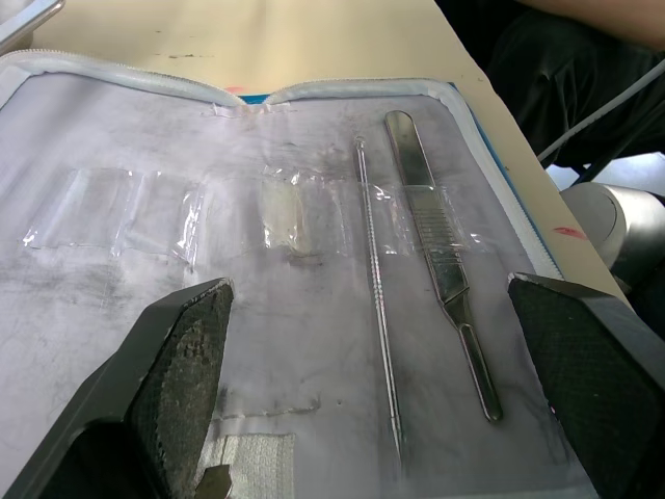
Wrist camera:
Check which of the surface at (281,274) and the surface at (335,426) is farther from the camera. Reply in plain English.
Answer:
Comparing how far the surface at (281,274) and the surface at (335,426) are from the camera, the farther is the surface at (281,274).
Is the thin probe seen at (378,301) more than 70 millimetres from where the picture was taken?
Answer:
Yes.
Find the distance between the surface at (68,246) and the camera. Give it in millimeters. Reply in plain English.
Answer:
From the lens, the surface at (68,246) is about 114 millimetres away.
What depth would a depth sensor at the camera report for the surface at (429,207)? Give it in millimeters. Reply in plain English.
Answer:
The distance between the lens and the surface at (429,207) is 130 millimetres.
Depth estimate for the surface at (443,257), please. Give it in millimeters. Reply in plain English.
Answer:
Along the camera's viewing axis, the surface at (443,257) is 117 millimetres out.
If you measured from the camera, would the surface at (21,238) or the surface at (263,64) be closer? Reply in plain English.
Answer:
The surface at (21,238) and the surface at (263,64) differ in depth, and the closer of them is the surface at (21,238).
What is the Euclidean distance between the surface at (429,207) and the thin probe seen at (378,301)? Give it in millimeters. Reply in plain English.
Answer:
Between the surface at (429,207) and the thin probe seen at (378,301), the distance is 40 millimetres.
